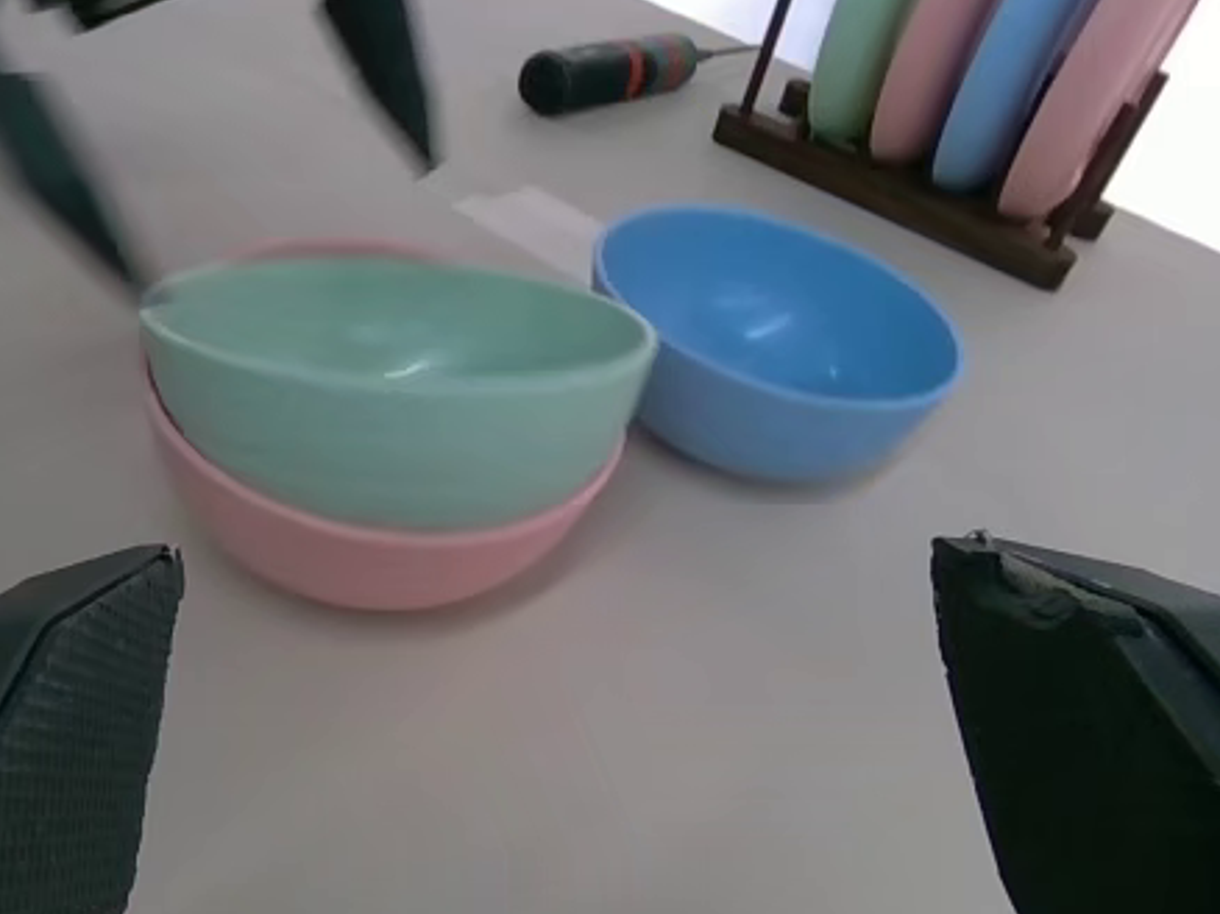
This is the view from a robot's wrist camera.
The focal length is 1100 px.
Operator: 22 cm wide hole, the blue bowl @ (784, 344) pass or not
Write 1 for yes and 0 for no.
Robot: 1
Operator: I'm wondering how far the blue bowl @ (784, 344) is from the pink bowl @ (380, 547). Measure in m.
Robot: 0.231 m.
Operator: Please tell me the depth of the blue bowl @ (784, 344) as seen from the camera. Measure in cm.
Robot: 43.1 cm.
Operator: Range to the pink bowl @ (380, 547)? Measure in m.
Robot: 0.265 m.
